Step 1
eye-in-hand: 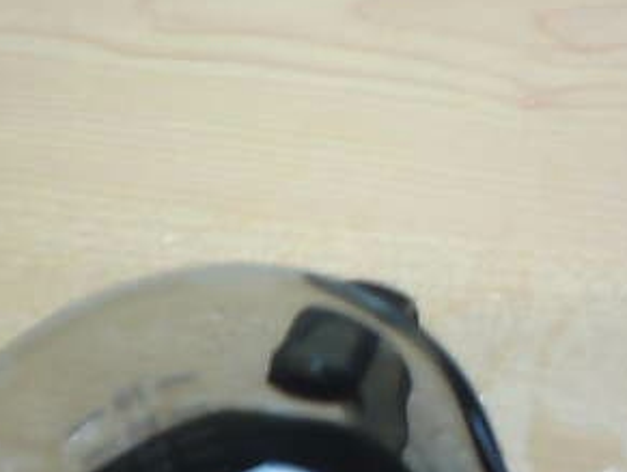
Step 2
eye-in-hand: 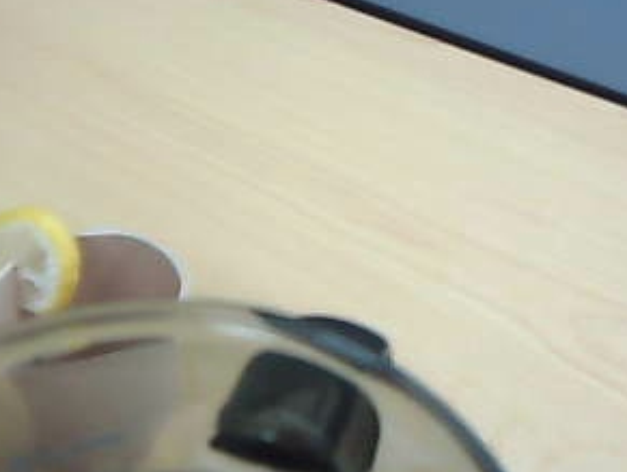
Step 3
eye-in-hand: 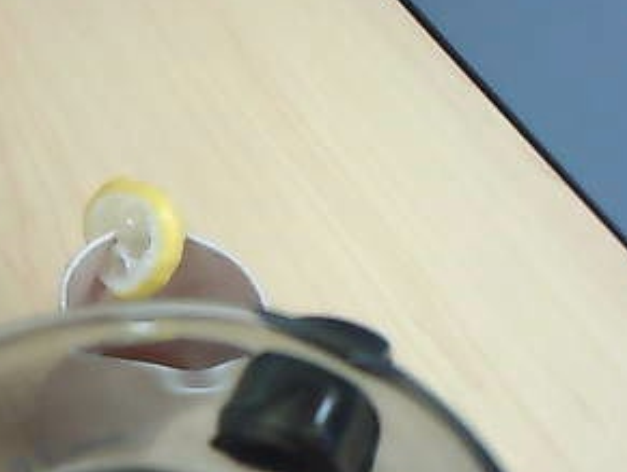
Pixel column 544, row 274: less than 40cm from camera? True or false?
False.
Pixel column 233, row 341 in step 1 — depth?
Around 11.8cm.
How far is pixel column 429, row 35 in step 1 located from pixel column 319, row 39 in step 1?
Around 2.8cm.
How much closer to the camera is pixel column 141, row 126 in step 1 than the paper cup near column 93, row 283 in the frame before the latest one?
15.1cm.
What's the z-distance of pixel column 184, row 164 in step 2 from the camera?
Around 58.4cm.
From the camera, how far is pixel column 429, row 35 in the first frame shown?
Around 25.0cm.
